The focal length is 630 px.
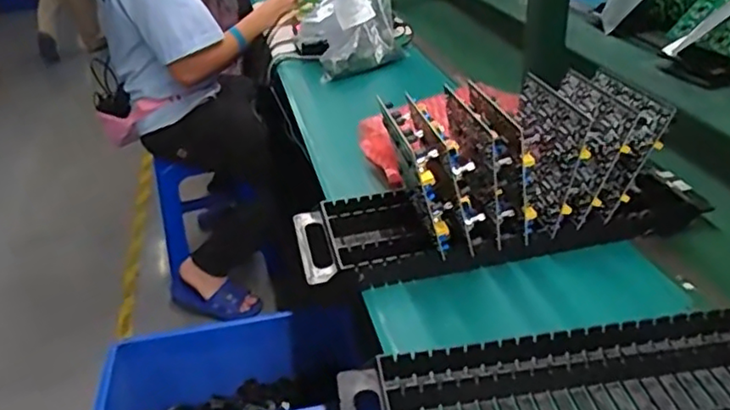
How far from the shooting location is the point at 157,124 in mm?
1583

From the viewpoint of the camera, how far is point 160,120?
157.4cm

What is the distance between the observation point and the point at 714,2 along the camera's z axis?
1.139 meters

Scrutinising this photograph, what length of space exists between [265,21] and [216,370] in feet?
2.725

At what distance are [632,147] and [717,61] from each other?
52.1cm

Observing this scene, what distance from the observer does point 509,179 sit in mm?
639

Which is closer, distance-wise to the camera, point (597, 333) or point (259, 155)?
point (597, 333)

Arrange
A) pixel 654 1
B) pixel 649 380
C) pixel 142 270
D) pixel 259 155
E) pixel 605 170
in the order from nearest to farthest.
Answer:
pixel 649 380 → pixel 605 170 → pixel 654 1 → pixel 259 155 → pixel 142 270

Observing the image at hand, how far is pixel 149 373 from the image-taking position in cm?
143.6

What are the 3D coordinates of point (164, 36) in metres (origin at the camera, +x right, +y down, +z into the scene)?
(-0.449, -0.378, 1.392)

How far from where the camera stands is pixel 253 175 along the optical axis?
1.742m

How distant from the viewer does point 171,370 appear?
4.728ft

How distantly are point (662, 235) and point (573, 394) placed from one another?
26.9cm

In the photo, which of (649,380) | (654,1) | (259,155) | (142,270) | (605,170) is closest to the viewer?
(649,380)

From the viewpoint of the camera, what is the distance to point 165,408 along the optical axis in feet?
4.801

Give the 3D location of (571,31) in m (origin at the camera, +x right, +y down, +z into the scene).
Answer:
(0.445, -0.375, 1.359)

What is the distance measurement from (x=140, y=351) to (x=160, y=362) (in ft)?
0.172

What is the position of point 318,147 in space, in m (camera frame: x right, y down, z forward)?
(-0.070, -0.086, 0.938)

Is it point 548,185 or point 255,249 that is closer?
point 548,185

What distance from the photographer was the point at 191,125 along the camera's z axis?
160.2 centimetres

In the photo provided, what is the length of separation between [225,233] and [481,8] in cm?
94.0

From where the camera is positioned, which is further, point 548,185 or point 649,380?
point 548,185

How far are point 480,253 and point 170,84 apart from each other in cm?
109.2
